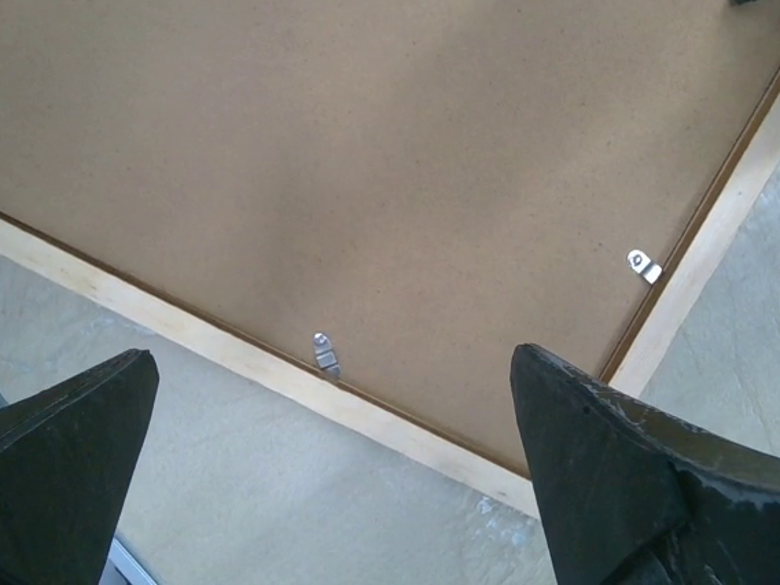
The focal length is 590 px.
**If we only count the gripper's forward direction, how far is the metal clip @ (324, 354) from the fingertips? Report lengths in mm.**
70 mm.

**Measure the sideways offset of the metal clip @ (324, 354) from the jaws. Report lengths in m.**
0.011 m to the left.

